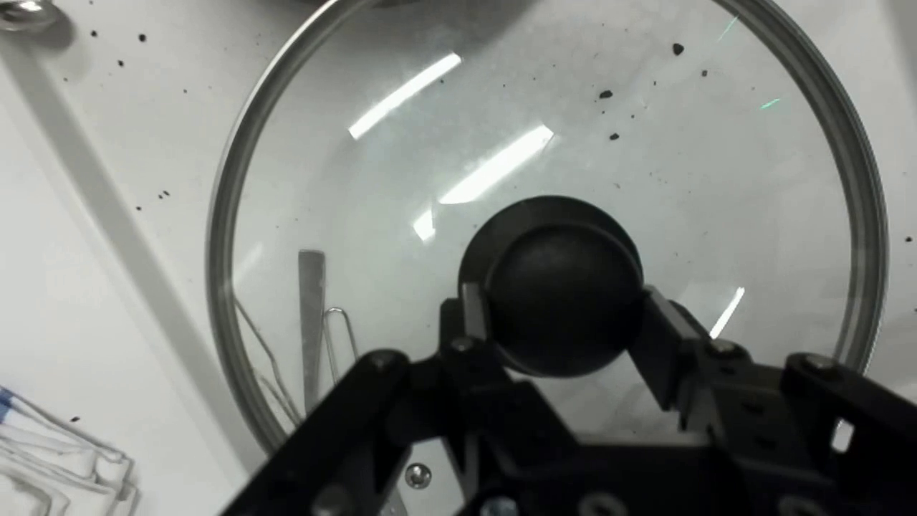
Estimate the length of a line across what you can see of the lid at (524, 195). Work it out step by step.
Physical size ≈ 24.7 cm
Edge pixels: (210, 238), (869, 148)
Apparent size = √((869 - 210)² + (238 - 148)²) = 665 px
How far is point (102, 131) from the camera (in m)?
0.31
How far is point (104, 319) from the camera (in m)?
0.34
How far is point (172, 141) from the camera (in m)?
0.31
